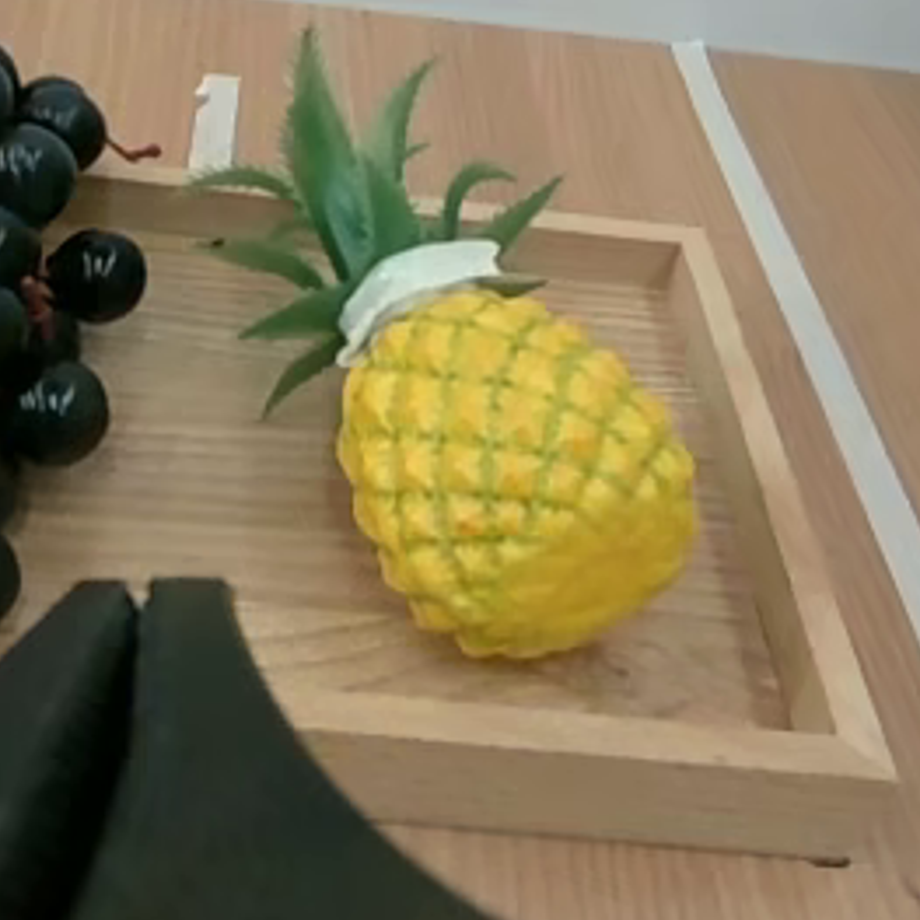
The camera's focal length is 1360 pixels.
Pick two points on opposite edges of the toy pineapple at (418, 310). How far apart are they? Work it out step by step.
Actual size ≈ 13.2 cm
Edge pixels: (295, 57), (580, 642)
Apparent size = √((580 - 295)² + (642 - 57)²) = 651 px
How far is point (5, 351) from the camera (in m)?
0.250
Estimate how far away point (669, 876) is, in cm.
22.9
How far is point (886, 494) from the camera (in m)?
0.313
